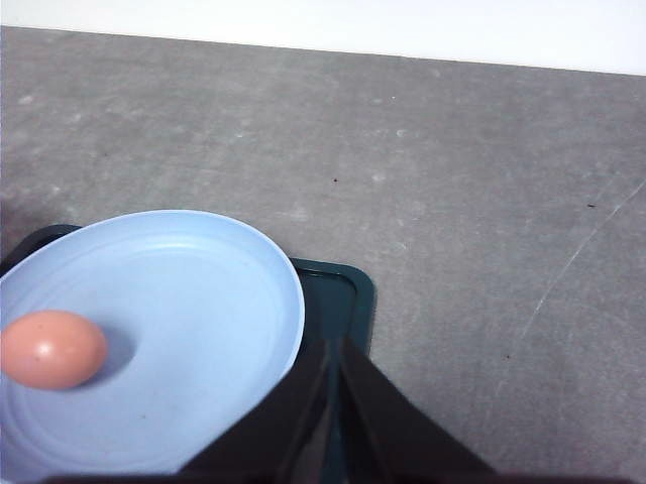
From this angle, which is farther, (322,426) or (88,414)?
(88,414)

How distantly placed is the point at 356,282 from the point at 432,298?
0.180 ft

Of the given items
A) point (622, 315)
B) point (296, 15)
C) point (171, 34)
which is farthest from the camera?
point (171, 34)

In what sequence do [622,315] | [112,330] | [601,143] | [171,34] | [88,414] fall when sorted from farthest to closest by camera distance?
[171,34], [601,143], [622,315], [112,330], [88,414]

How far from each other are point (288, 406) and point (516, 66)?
633mm

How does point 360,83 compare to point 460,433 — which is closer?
point 460,433

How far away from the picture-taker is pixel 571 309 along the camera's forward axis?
32.0 cm

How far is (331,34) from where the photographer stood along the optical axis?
613 millimetres

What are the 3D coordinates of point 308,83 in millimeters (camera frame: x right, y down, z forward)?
(-29, -193, 558)

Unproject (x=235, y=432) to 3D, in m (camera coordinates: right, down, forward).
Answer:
(-0.016, 0.032, 0.076)

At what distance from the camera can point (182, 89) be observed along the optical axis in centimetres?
54.1

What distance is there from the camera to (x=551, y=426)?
26.0cm

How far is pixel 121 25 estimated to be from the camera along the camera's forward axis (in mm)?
646

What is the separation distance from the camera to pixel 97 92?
53.0 cm

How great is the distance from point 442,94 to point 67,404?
19.02 inches

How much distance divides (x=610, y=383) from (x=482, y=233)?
140 millimetres

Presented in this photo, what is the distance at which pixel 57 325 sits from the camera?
250mm

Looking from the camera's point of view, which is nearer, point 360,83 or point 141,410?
point 141,410

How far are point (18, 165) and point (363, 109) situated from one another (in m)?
0.349

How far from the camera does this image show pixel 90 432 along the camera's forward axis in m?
0.243

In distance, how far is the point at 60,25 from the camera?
658 millimetres

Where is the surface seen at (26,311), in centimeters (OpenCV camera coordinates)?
(-19.4, 4.5, 29.2)

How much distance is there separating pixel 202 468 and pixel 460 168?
1.347ft
